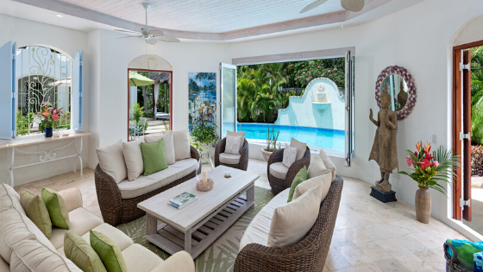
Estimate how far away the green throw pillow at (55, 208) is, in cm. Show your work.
Endpoints: (48, 188), (65, 229)
Actual span ≈ 35.1 cm
Span in pixels = sqrt((65 - 48)^2 + (229 - 188)^2) = 44 px
Focal length ≈ 240 px
Distance from the camera = focal length * actual span / span in pixels = 240 * 35.1 / 44 = 191.5 cm
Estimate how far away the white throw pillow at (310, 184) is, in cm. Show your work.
Endpoints: (296, 187), (329, 187)
Actual span ≈ 29.0 cm
Span in pixels = 329 - 296 = 33 px
Distance from the camera = focal length * actual span / span in pixels = 240 * 29.0 / 33 = 210.9 cm
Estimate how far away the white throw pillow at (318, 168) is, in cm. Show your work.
Endpoints: (315, 156), (325, 173)
Actual span ≈ 20.8 cm
Span in pixels = sqrt((325 - 315)^2 + (173 - 156)^2) = 20 px
Distance from the camera = focal length * actual span / span in pixels = 240 * 20.8 / 20 = 249.6 cm
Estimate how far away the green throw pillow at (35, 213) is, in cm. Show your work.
Endpoints: (23, 188), (49, 238)
Actual span ≈ 41.0 cm
Span in pixels = sqrt((49 - 23)^2 + (238 - 188)^2) = 56 px
Distance from the camera = focal length * actual span / span in pixels = 240 * 41.0 / 56 = 175.7 cm
